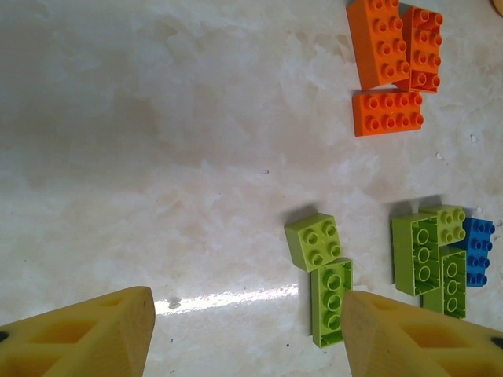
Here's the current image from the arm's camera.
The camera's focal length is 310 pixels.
If the robot exchanged the positions of the square lime green brick at (451,216) and the square green lego at (313,236), would the square lime green brick at (451,216) appear on the left or right of the square green lego at (313,236)? Left
If the square green lego at (313,236) and the square lime green brick at (451,216) were swept rightward together in the camera's view, which of the square green lego at (313,236) or the square lime green brick at (451,216) would be at the back, liable to be bumped from behind? The square green lego
